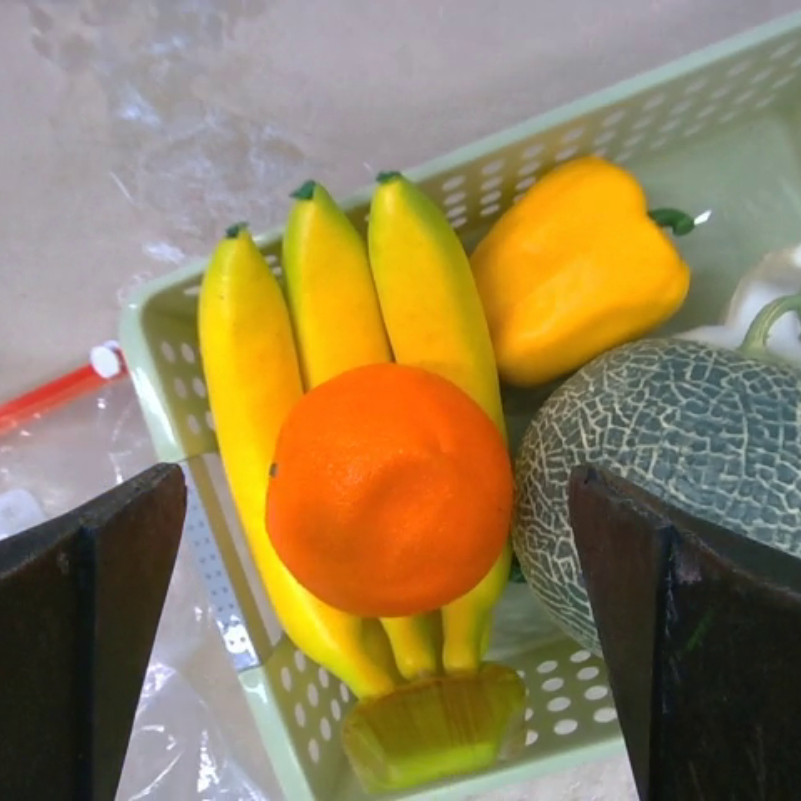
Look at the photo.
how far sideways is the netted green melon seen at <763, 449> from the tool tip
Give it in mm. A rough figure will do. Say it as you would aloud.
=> Right: ninety-nine millimetres.
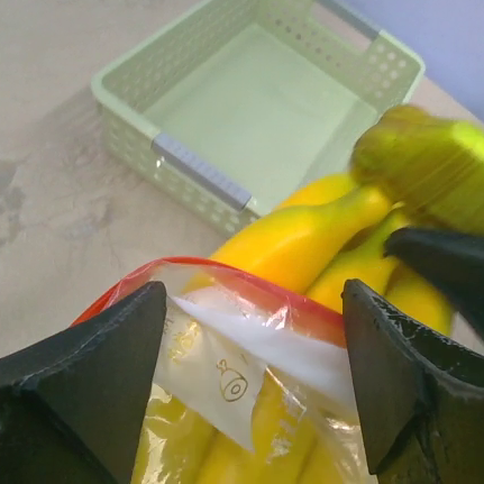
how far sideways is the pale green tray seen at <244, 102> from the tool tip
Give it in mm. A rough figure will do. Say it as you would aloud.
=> Left: twenty-four millimetres.
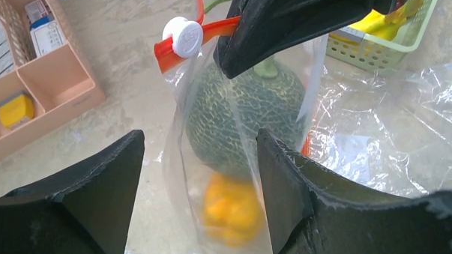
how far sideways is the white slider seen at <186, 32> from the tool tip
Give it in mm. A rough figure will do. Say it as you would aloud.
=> Left: three millimetres.
